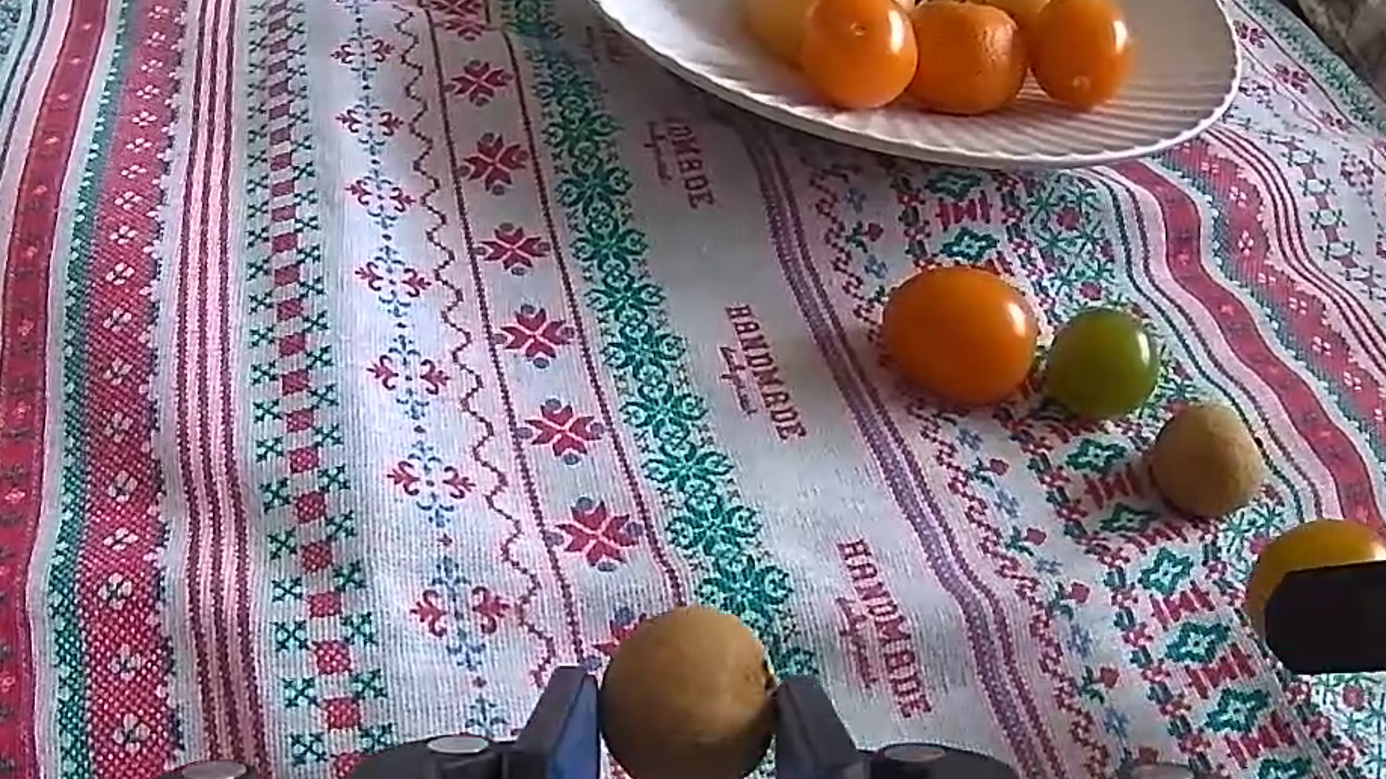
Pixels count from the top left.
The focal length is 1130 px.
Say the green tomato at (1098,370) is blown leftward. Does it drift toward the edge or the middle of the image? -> the middle
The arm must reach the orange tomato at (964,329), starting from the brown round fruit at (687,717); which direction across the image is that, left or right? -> right
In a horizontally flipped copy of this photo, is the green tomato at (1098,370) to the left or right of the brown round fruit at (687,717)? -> left
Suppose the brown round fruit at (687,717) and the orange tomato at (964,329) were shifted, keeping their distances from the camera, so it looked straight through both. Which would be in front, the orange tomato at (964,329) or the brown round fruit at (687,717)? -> the brown round fruit
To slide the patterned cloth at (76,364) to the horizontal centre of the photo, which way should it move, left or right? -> right
